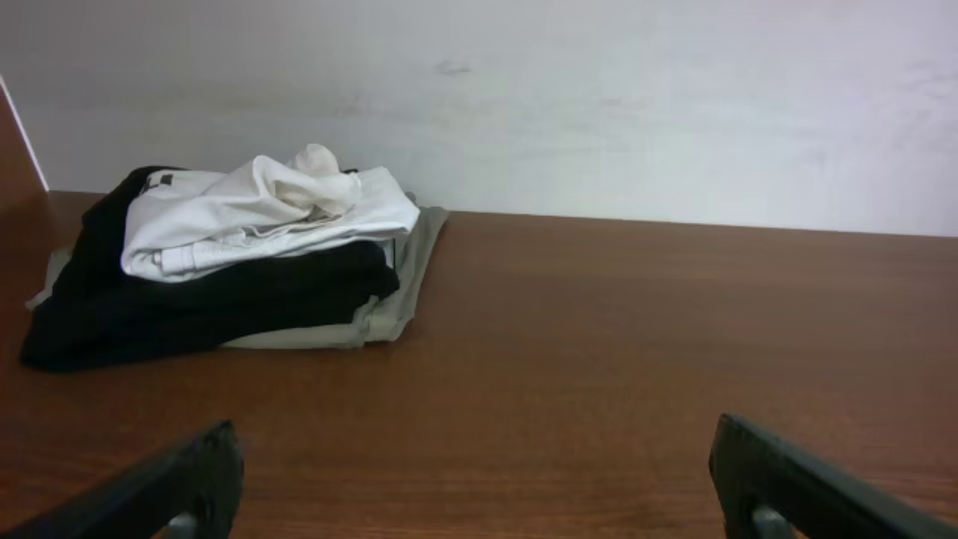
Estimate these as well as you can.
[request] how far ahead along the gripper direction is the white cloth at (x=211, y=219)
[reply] about 25.8 cm
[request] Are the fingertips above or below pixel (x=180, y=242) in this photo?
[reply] below
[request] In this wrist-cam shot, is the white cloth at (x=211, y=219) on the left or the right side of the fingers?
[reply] left
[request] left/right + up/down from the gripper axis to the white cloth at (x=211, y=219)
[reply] left by 19.4 cm, then down by 4.8 cm
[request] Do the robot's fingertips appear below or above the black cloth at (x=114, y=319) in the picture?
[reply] below
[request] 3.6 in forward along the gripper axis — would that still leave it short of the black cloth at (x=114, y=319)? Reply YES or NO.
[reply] YES
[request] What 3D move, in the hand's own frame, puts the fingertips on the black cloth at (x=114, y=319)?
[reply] left by 25.7 cm, then down by 10.8 cm, then forward by 21.7 cm
